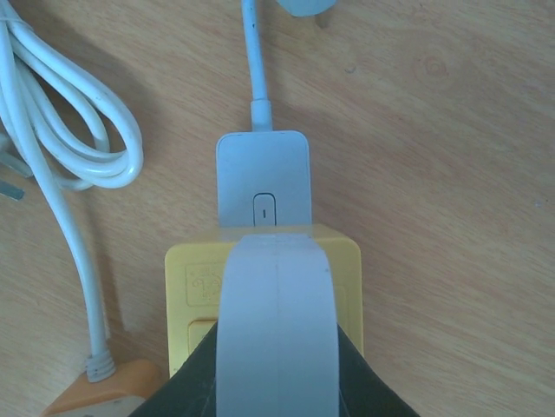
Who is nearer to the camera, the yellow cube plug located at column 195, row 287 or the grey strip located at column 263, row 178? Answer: yellow cube plug
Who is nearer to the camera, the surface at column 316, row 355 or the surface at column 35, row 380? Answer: surface at column 316, row 355
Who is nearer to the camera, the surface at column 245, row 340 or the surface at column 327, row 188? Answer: surface at column 245, row 340
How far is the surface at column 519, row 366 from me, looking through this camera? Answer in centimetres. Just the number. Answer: 18.7
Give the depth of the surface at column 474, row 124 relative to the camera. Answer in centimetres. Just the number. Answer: 18.5
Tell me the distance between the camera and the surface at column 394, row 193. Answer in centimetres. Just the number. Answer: 18.6
